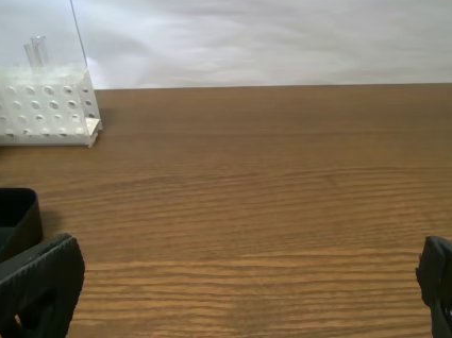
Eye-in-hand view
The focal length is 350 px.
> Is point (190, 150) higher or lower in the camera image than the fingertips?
Higher.
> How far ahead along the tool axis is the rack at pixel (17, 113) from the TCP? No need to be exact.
Around 323 millimetres.
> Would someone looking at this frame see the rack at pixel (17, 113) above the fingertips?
Yes.
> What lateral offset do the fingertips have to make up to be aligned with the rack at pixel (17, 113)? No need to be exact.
Left 296 millimetres.
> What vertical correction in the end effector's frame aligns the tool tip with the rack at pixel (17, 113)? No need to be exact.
Down 90 millimetres.
